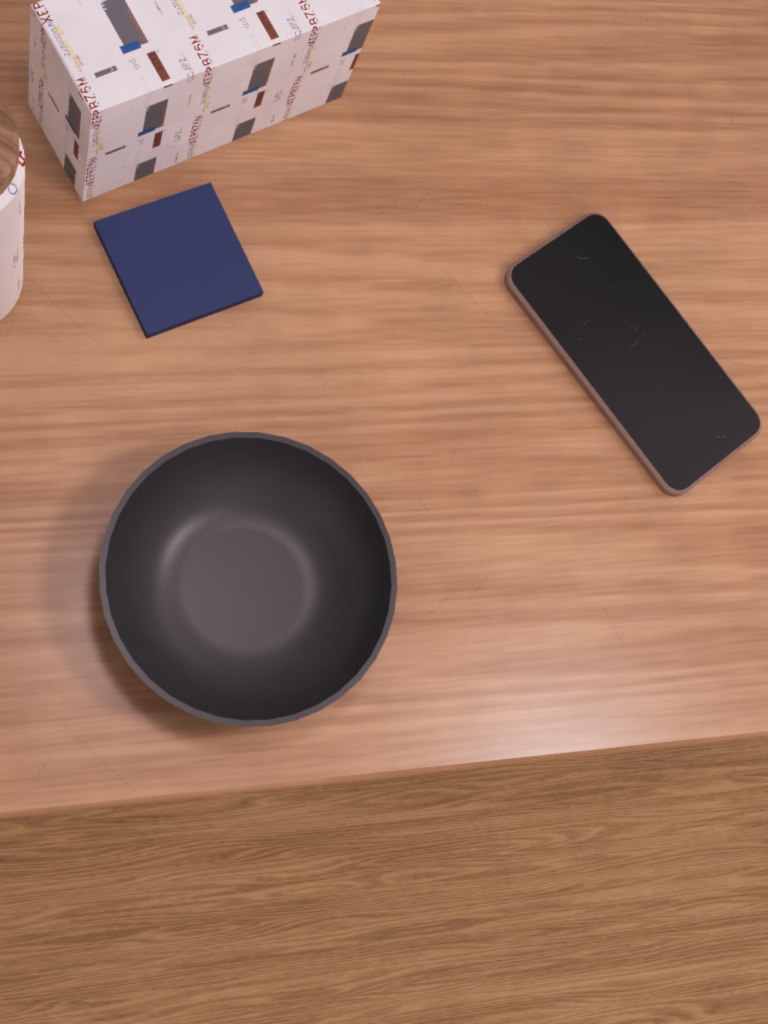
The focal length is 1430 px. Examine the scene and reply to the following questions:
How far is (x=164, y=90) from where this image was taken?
0.679 meters

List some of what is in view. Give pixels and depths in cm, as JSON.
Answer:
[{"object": "phone", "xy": [633, 353], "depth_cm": 80.0}, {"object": "bowl", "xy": [248, 579], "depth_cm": 72.0}]

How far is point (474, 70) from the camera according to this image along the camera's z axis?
82.8cm

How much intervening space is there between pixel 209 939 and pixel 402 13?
0.846m

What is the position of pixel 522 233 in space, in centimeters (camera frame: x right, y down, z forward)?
(7.8, -15.8, 81.1)

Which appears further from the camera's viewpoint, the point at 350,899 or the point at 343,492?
the point at 350,899

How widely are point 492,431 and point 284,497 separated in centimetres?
12.5

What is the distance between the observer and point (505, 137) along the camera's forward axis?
32.40 inches

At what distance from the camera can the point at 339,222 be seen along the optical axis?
78.4cm

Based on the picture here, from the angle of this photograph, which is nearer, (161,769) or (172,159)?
(161,769)

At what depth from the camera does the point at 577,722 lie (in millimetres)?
749

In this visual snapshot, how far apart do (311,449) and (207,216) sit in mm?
146

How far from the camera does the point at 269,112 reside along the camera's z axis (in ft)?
2.523

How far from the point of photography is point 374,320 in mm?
775

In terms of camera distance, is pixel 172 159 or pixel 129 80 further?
pixel 172 159

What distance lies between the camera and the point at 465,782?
1399mm

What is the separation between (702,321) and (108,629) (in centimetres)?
38.1

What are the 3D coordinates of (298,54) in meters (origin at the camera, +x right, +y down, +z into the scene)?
(-0.043, -0.230, 0.720)
